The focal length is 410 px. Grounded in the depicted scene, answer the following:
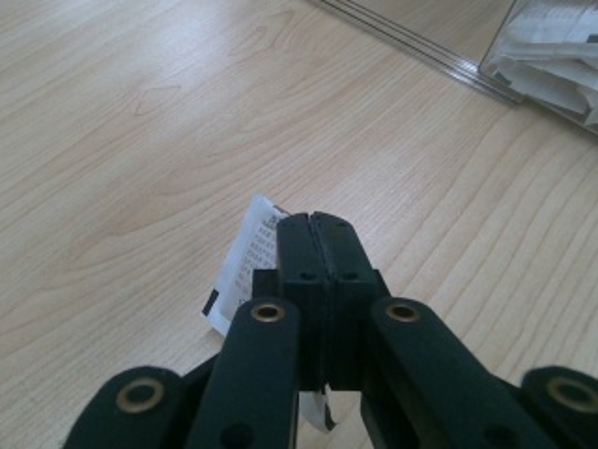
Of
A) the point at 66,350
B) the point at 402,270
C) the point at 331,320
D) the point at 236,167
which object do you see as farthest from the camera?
the point at 236,167

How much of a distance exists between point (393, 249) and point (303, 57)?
0.441 ft

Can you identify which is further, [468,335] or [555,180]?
[555,180]

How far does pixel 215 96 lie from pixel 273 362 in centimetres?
19.4

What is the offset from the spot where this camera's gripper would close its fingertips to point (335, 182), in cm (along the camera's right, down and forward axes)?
(1.6, -2.8, 8.8)

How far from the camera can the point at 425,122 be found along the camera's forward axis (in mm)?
226

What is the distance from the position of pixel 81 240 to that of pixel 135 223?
25 mm

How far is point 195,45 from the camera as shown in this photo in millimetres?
246

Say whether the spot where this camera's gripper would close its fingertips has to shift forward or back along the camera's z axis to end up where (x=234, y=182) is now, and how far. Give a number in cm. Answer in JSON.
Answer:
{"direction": "forward", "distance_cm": 8.4}

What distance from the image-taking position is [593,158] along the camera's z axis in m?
0.22

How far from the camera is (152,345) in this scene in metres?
0.16

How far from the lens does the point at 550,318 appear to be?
0.17 m

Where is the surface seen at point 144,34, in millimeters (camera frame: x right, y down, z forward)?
(-98, -120, 249)

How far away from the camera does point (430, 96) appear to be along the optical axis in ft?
0.78

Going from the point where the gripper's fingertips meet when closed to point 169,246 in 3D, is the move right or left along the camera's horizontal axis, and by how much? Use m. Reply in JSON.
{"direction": "left", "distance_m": 0.059}

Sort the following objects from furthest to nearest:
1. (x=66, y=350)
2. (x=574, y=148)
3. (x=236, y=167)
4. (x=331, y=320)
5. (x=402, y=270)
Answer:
1. (x=574, y=148)
2. (x=236, y=167)
3. (x=402, y=270)
4. (x=66, y=350)
5. (x=331, y=320)

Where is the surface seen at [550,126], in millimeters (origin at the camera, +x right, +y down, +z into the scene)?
(136, -53, 230)

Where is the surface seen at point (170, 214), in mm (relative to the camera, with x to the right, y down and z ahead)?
(-60, -5, 186)

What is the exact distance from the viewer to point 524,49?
0.21 m

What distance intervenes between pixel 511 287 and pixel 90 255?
18.3 cm

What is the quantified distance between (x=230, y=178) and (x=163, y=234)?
0.141ft

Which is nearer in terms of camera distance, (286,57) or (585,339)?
(585,339)

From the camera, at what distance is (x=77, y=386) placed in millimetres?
146

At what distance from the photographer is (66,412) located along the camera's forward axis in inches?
5.58

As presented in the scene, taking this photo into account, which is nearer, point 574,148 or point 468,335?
point 468,335

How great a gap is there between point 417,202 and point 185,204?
11.1 centimetres

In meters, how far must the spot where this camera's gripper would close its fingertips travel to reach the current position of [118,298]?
0.10
